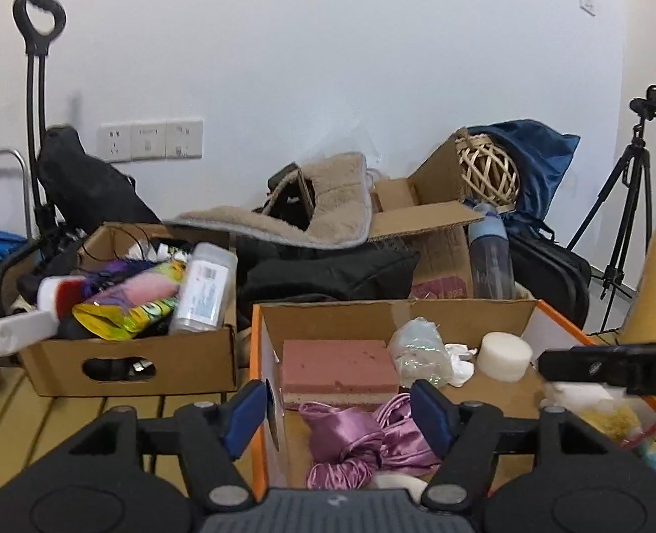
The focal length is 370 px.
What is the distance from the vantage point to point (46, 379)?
26.3 centimetres

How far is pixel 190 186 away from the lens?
0.81 metres

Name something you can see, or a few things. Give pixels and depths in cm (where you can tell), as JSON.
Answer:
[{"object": "pink sponge block", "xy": [340, 370], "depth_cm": 31.4}, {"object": "purple satin scrunchie", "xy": [366, 442], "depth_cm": 22.0}, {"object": "orange-edged cardboard box", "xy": [486, 312], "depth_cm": 38.6}, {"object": "white foam cylinder", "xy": [505, 355], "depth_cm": 35.0}, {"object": "slatted wooden table", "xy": [89, 414]}]

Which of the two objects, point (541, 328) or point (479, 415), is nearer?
point (479, 415)

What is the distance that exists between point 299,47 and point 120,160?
1.584 feet

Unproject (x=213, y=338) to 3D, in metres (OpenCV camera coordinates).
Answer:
(-0.095, 0.058, 0.294)

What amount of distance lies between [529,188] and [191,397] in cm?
81.6

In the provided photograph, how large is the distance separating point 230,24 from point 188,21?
9.8 cm

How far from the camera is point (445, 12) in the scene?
772 mm

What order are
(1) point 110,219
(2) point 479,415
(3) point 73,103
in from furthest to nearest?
1. (3) point 73,103
2. (1) point 110,219
3. (2) point 479,415

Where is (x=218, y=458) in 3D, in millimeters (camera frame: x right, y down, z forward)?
(-24, 40, 69)

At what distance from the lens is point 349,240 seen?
0.44 m

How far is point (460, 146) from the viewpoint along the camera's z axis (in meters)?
0.82

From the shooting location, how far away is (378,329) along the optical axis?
0.37 metres

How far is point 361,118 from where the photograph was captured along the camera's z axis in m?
0.84

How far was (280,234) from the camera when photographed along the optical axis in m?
0.46

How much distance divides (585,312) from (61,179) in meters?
0.87

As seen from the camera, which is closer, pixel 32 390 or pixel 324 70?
pixel 32 390
